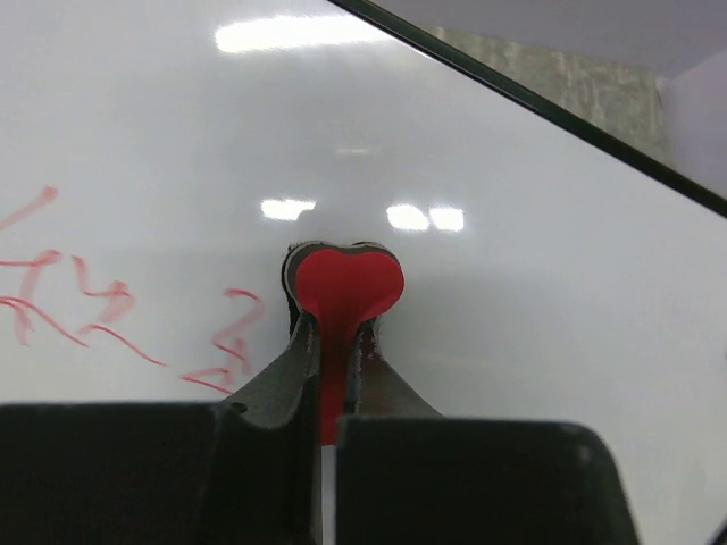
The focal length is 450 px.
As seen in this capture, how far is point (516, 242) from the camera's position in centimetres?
16.5

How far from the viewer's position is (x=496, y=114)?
0.158m

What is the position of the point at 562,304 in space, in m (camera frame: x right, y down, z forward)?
(0.078, 0.011, 0.172)

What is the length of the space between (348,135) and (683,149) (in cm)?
60.6

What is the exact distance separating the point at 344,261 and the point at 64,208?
0.286 feet

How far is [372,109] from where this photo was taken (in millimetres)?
151

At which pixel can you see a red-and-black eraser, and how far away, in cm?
(344, 282), 13.4 cm

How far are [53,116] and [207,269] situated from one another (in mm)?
63

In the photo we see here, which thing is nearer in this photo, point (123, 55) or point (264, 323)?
point (123, 55)

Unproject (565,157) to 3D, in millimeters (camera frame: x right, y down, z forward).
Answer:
(73, -43, 159)

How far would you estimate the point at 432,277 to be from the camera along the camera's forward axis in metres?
0.167

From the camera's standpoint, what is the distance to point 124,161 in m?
0.136

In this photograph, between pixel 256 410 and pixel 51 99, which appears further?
pixel 51 99

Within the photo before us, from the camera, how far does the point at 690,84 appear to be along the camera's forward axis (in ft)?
1.872

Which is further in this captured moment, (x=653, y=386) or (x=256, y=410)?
(x=653, y=386)

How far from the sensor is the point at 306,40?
0.138 metres

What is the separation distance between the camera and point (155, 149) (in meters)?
0.139

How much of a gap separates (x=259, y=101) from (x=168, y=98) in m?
0.027
